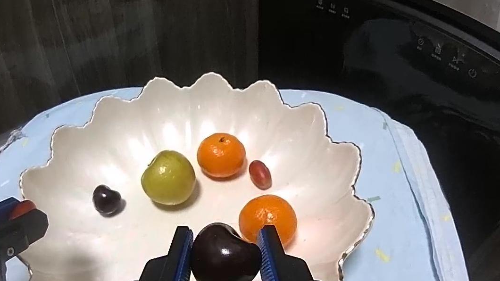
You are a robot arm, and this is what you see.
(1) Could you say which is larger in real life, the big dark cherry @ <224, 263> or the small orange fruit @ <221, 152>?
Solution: small orange fruit
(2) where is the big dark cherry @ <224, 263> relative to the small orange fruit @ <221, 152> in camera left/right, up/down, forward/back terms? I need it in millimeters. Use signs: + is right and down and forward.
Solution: (+2, +42, -169)
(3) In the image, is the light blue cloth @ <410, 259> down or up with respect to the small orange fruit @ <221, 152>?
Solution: down
